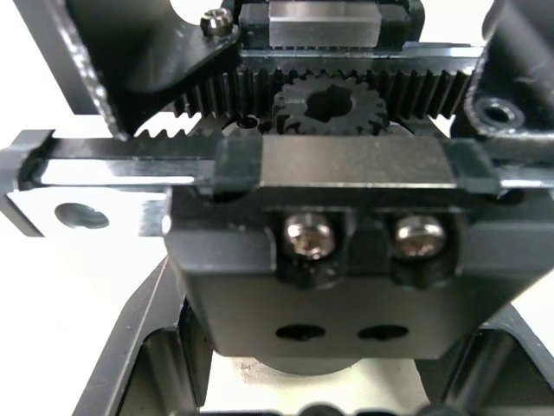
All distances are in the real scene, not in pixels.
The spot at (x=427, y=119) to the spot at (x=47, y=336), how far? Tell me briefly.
About 0.112 metres apart.
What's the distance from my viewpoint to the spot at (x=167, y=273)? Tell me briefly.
0.071 metres from the camera.
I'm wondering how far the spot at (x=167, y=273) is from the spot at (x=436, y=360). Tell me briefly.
Around 0.064 metres.
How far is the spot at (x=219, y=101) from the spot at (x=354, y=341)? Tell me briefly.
About 0.053 metres apart.
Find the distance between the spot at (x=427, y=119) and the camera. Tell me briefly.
Estimated at 0.071 metres.
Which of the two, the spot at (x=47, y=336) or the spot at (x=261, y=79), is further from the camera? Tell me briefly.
The spot at (x=47, y=336) is further away.
